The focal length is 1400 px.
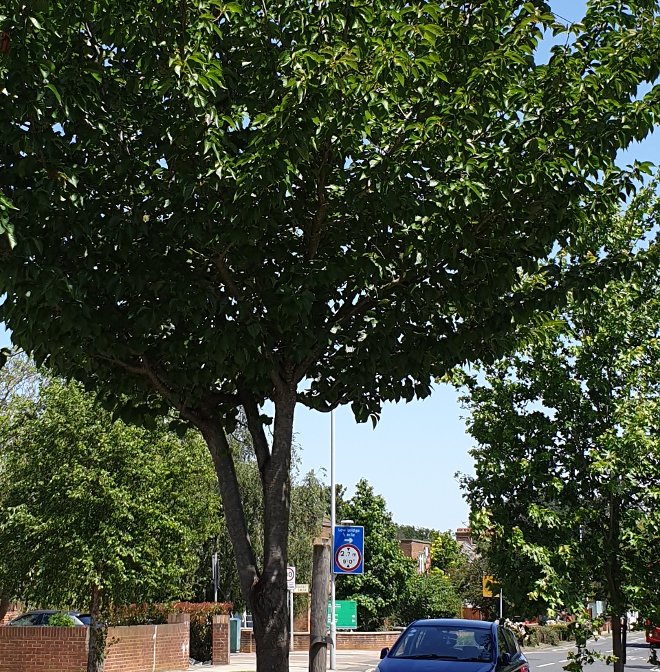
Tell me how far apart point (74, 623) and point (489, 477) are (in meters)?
22.9

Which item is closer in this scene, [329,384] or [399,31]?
[399,31]

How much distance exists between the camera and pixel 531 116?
724 centimetres

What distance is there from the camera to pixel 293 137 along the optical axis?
637 centimetres

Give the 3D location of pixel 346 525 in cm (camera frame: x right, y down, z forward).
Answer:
(41, 500, 3758)

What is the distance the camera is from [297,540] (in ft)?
208

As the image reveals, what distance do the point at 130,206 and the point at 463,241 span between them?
5.72 feet

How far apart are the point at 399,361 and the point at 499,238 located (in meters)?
0.88

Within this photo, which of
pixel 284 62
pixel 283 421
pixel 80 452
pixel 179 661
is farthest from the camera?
pixel 179 661

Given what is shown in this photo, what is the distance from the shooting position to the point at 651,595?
718 inches

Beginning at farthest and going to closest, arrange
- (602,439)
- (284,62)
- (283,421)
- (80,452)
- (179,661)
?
(179,661), (80,452), (602,439), (283,421), (284,62)

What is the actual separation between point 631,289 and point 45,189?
12634 millimetres

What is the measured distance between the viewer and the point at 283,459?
24.9ft

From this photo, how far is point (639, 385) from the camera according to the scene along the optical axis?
18.3 m

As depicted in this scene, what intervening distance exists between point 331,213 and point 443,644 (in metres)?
15.1

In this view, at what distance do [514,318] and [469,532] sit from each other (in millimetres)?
12640

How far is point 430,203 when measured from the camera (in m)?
6.97

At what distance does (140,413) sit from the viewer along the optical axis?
841cm

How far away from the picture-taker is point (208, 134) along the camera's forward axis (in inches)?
252

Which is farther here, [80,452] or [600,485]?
[80,452]

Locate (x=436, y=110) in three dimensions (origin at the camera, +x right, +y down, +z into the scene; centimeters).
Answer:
(52, -111, 682)

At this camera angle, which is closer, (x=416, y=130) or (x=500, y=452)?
(x=416, y=130)

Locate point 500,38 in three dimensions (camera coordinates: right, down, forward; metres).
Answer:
(0.89, -1.55, 7.26)
